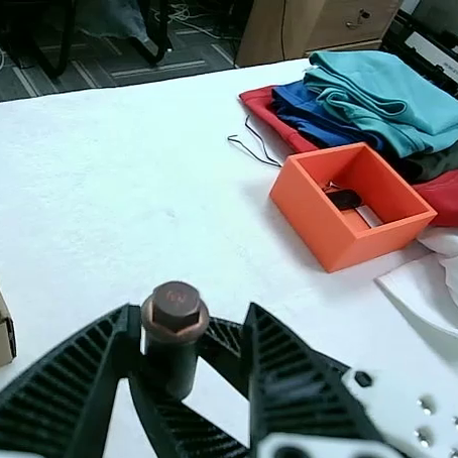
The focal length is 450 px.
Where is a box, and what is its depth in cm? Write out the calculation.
Pixel: (338, 236)
Endpoints: (295, 154), (390, 250)
Span in pixels = √((390 - 295)² + (250 - 154)²) = 135 px
True span ≈ 12.6 cm
Distance = focal length · true span / span in pixels = 450 · 12.6 / 135 = 42.0 cm
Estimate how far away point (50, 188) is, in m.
0.417
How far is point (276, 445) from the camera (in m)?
0.074
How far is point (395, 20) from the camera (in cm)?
248.8
